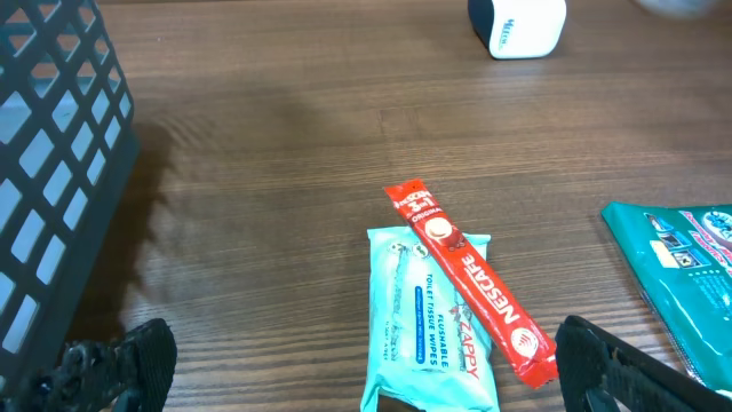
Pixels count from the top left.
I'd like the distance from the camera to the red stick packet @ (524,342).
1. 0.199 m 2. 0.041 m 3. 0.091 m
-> 1
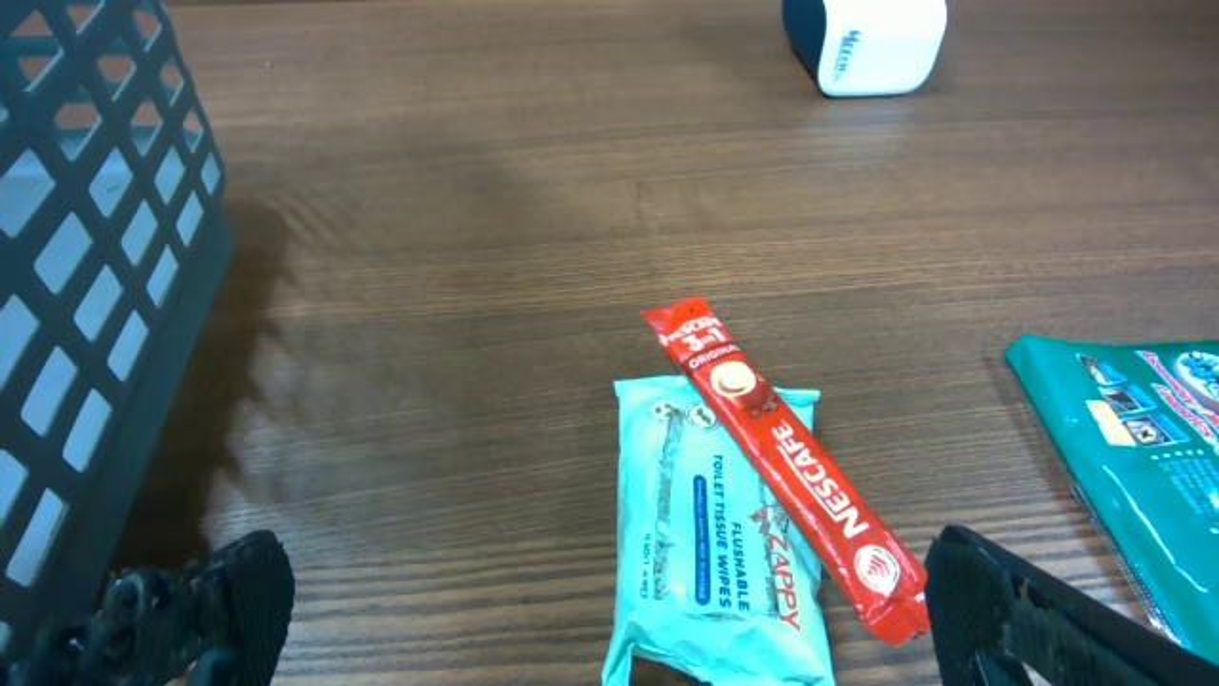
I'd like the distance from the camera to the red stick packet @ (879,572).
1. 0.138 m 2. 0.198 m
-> 2
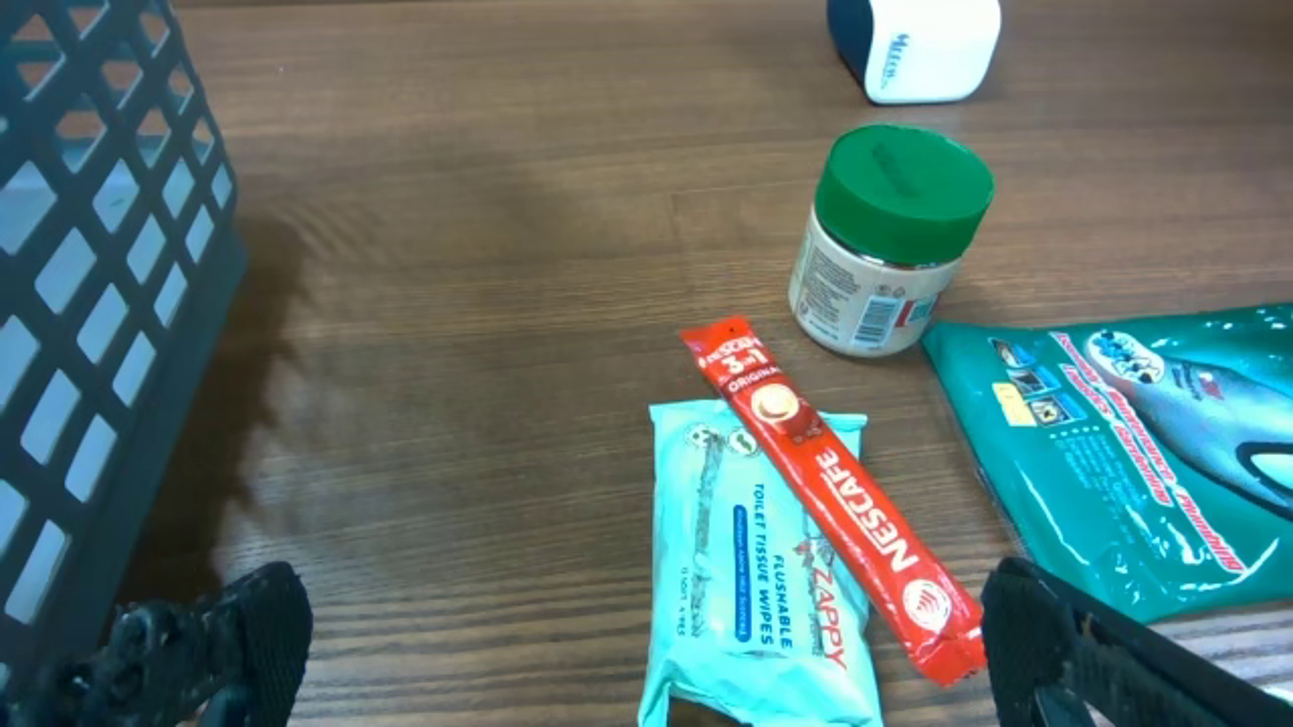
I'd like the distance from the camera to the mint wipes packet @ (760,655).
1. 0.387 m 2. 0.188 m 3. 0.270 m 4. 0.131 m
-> 2
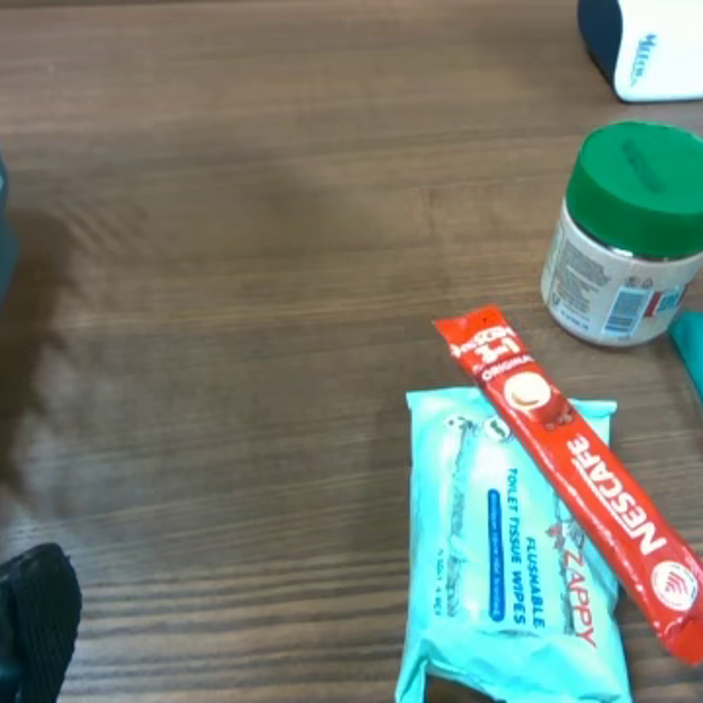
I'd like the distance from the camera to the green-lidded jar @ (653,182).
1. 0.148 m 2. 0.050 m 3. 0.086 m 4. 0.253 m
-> 4
